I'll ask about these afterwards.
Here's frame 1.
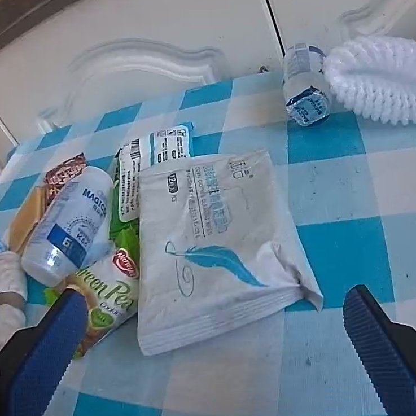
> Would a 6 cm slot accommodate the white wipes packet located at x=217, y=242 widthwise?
No
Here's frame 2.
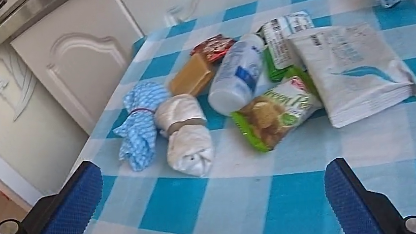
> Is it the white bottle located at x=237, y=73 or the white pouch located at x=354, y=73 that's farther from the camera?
white bottle
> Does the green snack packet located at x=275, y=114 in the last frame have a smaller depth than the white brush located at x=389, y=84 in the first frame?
No
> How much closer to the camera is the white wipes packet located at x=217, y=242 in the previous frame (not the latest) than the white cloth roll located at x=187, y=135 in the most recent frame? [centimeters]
7.3
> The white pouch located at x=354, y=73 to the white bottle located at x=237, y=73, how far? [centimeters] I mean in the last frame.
10.8
